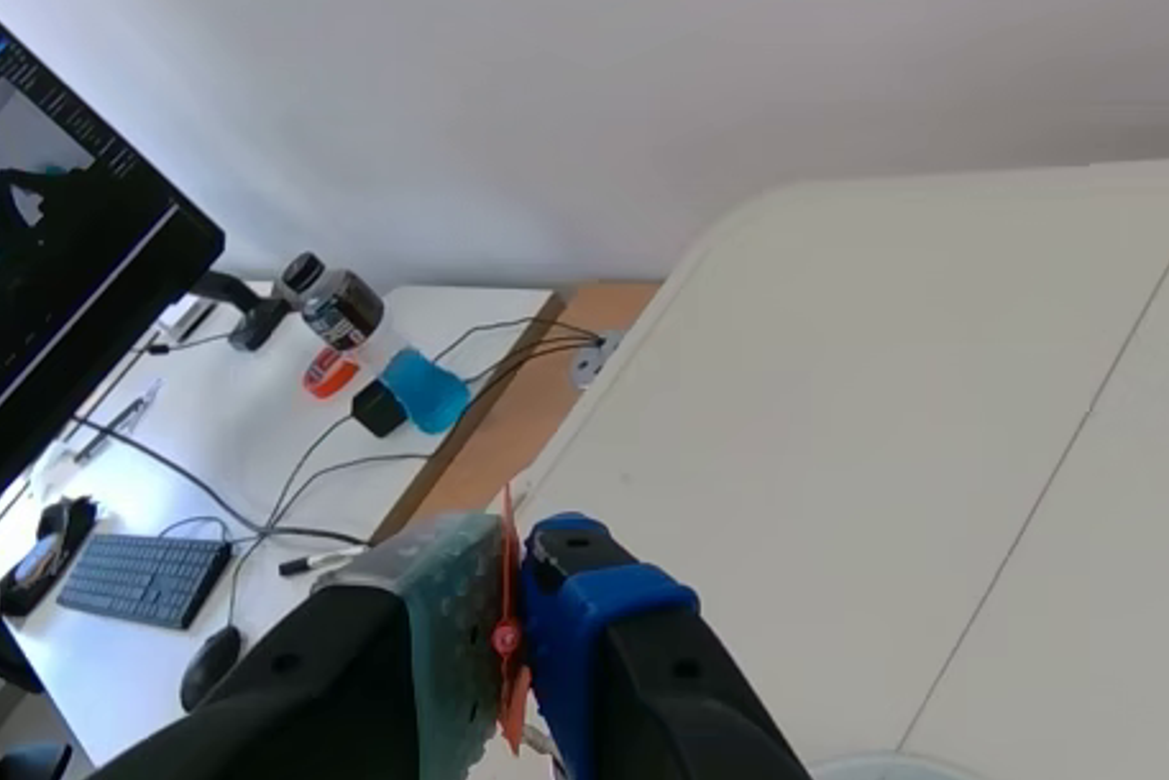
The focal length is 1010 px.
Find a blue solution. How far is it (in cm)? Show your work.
Pixel: (431, 392)
Edges: (394, 357), (457, 420)
Size in pixels = sqrt((457 - 394)**2 + (420 - 357)**2) = 89 px
Real size ~ 9.2 cm
Distance = focal length * real size / size in pixels = 1010 * 9.2 / 89 = 104.4 cm
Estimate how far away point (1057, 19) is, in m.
0.54
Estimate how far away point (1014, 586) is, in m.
0.34
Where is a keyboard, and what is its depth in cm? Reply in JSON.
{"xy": [141, 579], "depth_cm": 126.0}
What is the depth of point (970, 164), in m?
0.66
